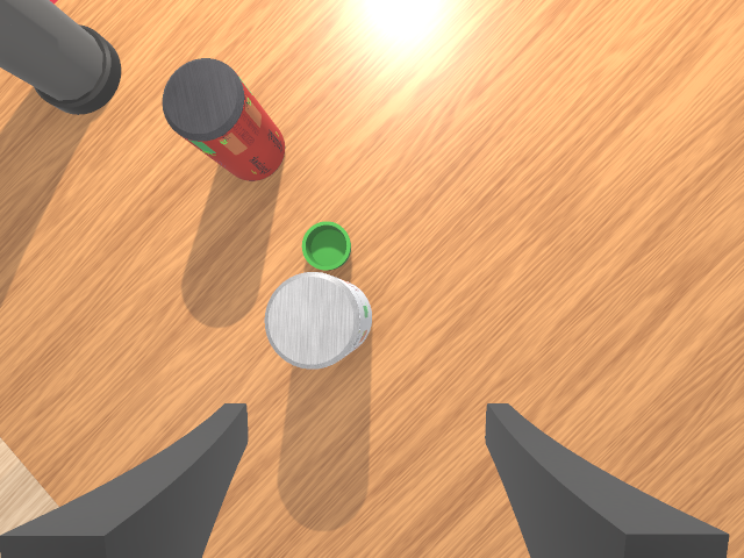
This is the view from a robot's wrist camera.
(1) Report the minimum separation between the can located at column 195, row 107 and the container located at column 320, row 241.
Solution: 7 cm
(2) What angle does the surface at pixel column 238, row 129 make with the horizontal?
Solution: 89°
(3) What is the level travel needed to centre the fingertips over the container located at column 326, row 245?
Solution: 11 cm
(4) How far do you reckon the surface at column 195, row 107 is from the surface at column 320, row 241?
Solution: 16 cm
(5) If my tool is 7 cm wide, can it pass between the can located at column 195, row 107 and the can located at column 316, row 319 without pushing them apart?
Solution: yes
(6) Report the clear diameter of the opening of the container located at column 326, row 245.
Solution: 4 cm
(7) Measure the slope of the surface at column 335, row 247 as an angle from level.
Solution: 0°
